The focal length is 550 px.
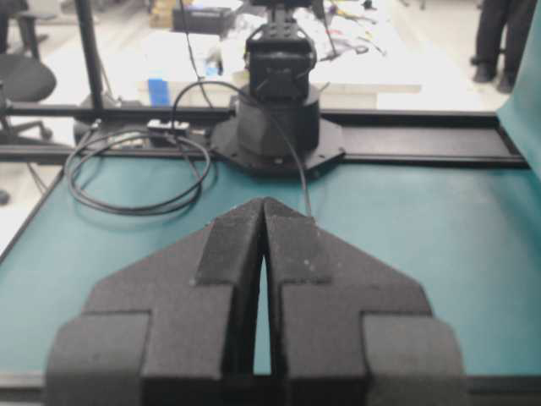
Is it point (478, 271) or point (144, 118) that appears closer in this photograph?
point (478, 271)

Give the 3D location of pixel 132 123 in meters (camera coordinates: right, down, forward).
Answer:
(-0.201, -0.131, 0.820)

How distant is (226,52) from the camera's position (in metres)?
1.09

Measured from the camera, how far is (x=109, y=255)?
21.30 inches

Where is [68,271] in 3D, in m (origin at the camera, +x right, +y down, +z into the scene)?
(-0.186, 0.058, 0.517)

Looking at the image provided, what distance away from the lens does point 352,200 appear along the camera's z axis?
635 mm

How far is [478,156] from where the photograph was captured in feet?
2.38

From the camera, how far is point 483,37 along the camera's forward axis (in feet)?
9.68

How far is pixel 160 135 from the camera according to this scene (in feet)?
2.45

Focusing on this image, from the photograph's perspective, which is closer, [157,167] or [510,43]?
[157,167]

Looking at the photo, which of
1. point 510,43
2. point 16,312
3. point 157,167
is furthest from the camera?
point 510,43

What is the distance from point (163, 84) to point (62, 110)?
0.982 feet

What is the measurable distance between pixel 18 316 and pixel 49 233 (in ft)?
0.41

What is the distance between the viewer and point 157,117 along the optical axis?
81.8 centimetres

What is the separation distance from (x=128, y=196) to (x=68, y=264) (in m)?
0.13

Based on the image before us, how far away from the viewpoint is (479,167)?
717mm

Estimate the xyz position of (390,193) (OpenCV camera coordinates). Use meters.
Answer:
(0.146, -0.021, 0.653)

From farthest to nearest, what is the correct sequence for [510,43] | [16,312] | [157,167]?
[510,43] → [157,167] → [16,312]

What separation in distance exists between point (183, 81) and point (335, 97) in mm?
302

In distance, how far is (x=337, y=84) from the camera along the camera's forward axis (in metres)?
1.06

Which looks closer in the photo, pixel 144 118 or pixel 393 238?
pixel 393 238

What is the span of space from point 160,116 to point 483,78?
2713 mm
